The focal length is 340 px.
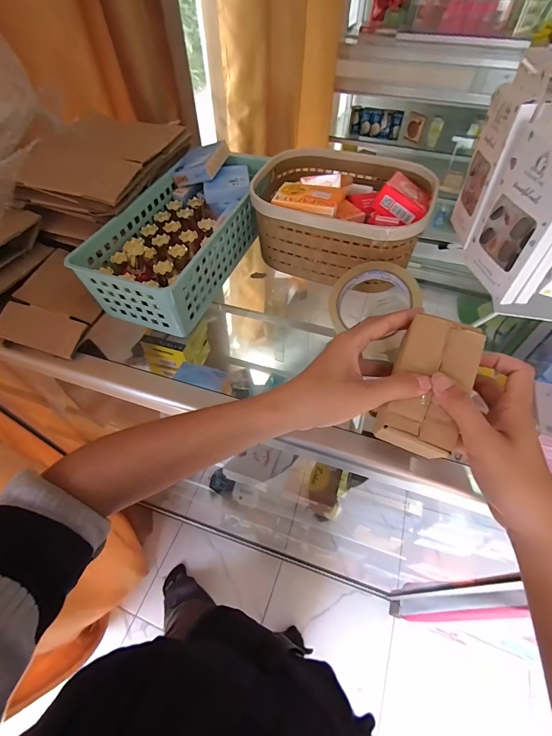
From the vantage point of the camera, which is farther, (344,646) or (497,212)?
(344,646)

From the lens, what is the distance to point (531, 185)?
0.256 meters

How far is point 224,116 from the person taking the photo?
93.2cm

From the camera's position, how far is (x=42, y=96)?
0.462 metres

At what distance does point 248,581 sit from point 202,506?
11.52 inches

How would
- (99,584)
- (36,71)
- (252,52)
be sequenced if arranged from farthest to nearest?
1. (99,584)
2. (252,52)
3. (36,71)

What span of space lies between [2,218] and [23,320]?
4.62 inches

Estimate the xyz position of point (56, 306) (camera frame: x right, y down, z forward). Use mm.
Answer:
(-265, -74, 410)

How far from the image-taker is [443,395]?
0.248 m

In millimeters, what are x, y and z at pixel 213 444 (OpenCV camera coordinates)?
(-49, 60, 267)

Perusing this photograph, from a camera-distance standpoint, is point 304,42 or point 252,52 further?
point 304,42

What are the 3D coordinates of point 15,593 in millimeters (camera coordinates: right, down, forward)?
(-158, 137, 206)

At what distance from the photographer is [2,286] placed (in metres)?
0.404

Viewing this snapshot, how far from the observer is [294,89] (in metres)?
0.978

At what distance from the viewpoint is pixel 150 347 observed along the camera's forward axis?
594mm

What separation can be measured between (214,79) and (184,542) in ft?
4.643

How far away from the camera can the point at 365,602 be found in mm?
1082

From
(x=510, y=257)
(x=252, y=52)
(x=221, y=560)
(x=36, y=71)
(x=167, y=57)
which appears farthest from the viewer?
(x=221, y=560)

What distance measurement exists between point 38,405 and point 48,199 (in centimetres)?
54.0

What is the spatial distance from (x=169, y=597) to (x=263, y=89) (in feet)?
5.040

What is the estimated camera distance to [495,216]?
0.983ft

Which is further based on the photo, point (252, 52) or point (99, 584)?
point (99, 584)

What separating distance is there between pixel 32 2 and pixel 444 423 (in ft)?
2.547
